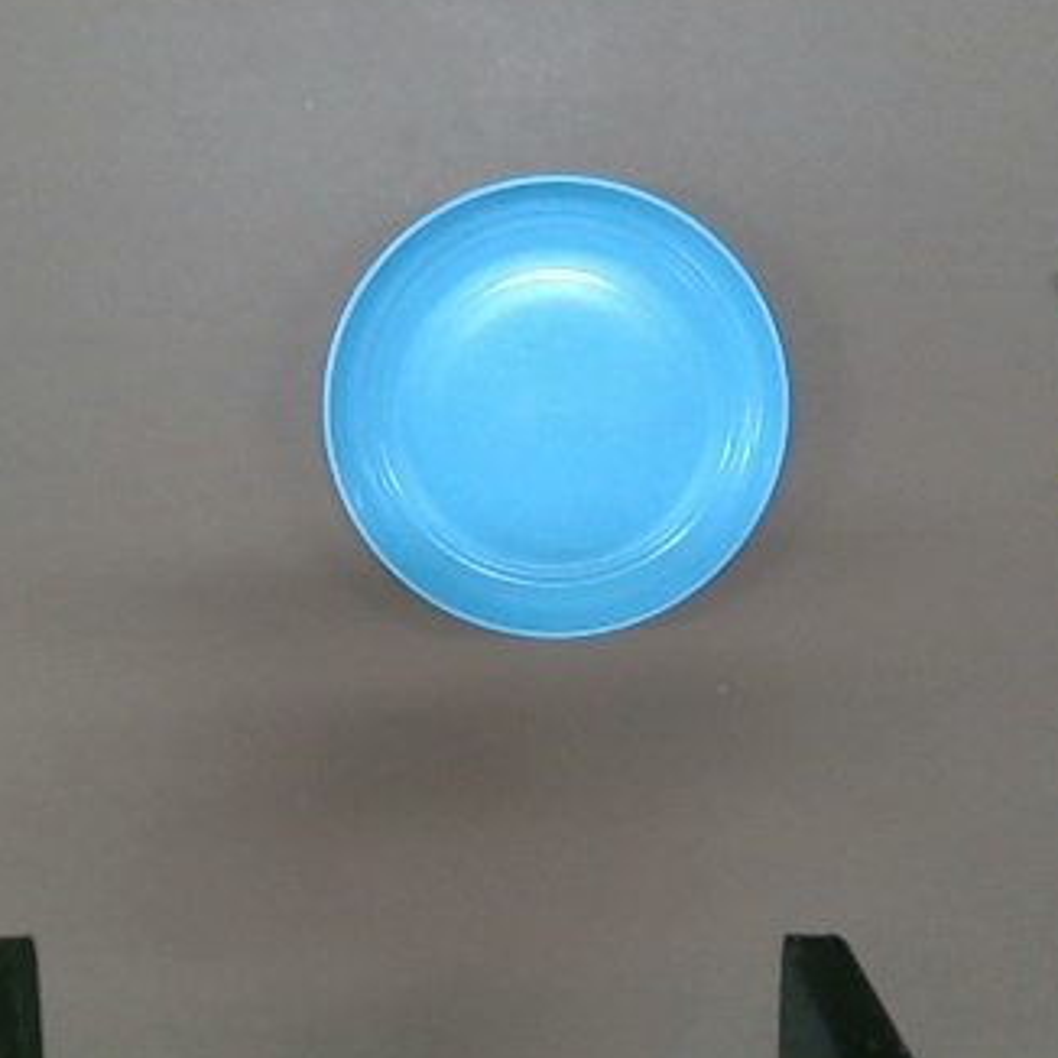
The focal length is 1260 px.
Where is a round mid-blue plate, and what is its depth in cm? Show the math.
Position in the image: (559, 361)
Edges: (326, 407), (787, 407)
Apparent span = 787 − 326 = 461 px
Real span ≈ 19.5 cm
Depth = focal length × real span / apparent span = 1260 × 19.5 / 461 = 53.3 cm
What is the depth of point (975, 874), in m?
0.596
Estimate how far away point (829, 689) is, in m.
0.580
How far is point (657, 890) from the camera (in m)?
0.598
